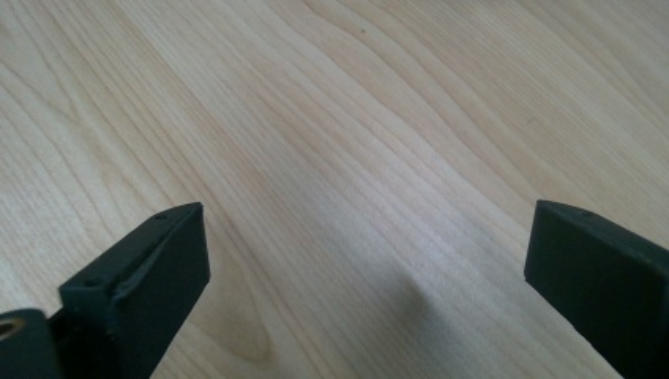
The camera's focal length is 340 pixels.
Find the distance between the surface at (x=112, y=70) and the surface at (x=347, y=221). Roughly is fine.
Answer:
10cm
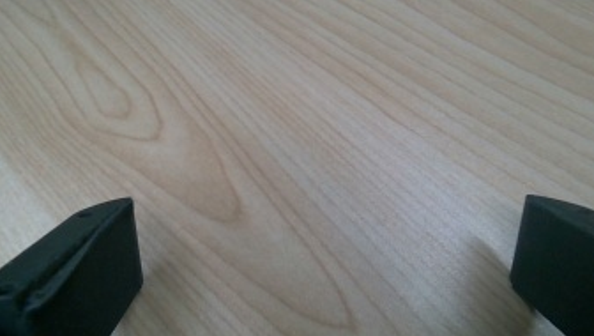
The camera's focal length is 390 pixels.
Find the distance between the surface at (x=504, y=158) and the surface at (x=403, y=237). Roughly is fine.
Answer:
4cm
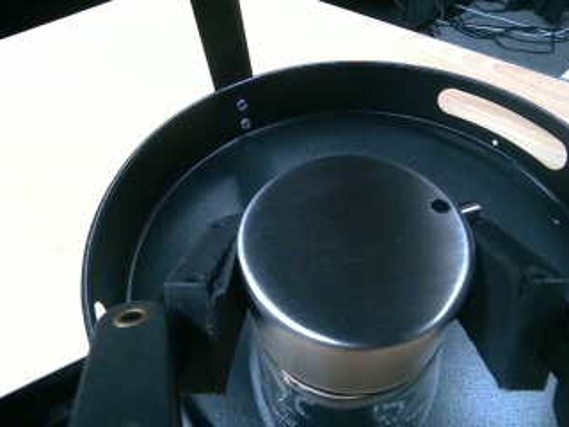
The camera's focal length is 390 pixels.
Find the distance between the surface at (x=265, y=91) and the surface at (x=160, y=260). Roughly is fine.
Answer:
13cm
